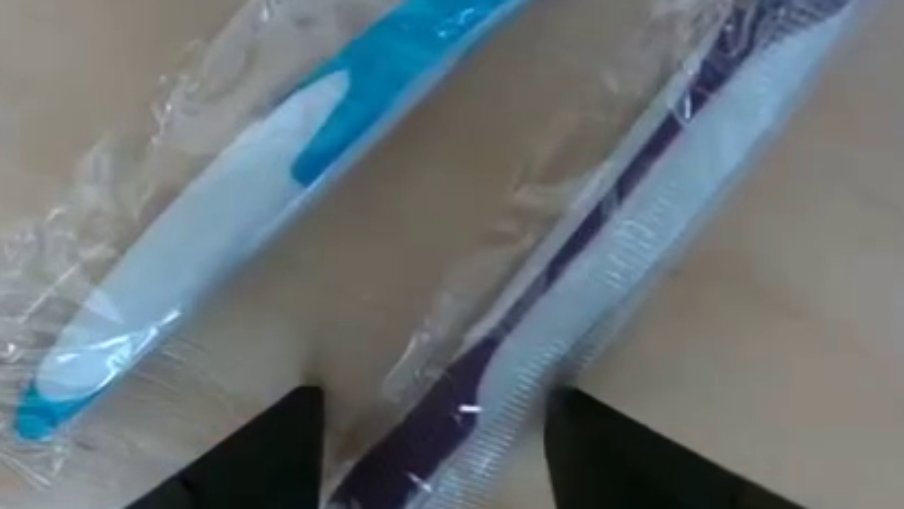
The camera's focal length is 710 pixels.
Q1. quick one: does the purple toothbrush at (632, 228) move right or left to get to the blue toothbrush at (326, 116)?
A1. left

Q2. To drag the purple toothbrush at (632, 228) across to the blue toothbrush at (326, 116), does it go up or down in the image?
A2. up

